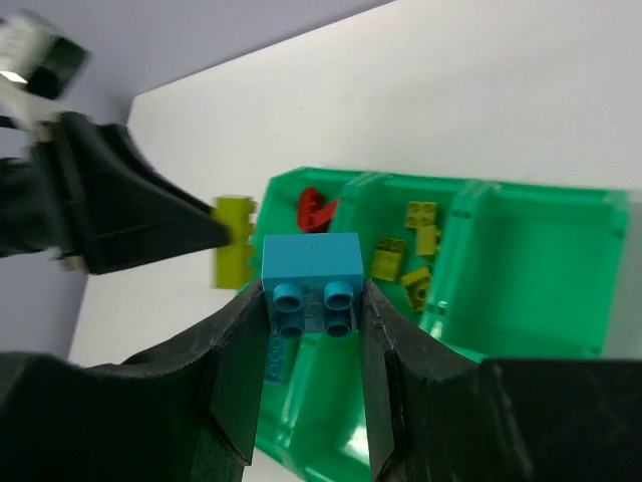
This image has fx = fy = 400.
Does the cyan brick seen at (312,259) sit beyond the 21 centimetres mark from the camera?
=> No.
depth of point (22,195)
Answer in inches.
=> 9.4 inches.
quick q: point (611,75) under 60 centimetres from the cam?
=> Yes.
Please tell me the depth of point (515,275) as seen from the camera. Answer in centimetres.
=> 38.7 centimetres.
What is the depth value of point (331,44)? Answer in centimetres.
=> 60.8 centimetres.
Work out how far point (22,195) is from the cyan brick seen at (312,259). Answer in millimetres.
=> 214 millimetres.
